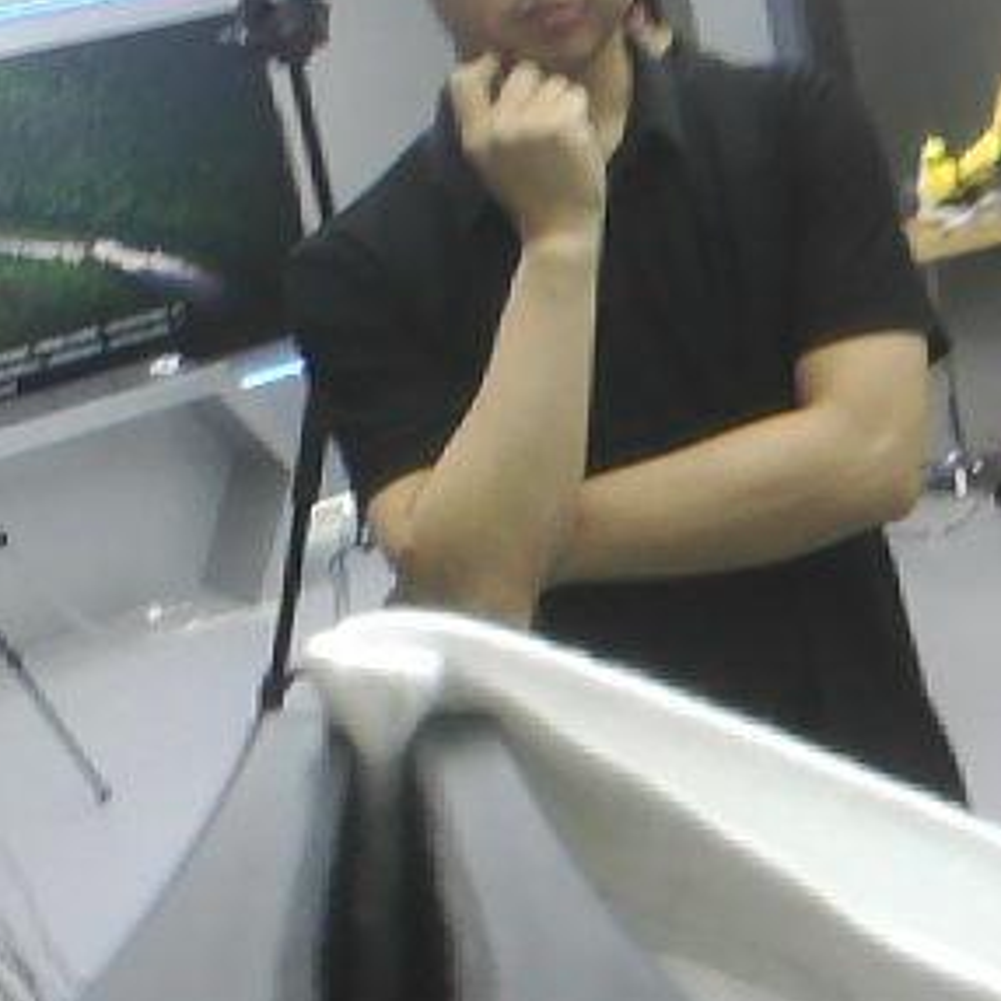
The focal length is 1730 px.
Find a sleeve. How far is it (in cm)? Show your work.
Position in the image: (383, 393)
Edge pixels: (319, 236), (418, 467)
Size in the image = √((418 − 319)² + (467 − 236)²) = 251 px
Real size ≈ 17.2 cm
Depth = focal length × real size / size in the image = 1730 × 17.2 / 251 = 118.5 cm
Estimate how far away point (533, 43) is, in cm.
107.8
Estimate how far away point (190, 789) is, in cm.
397.8
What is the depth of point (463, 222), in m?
1.126
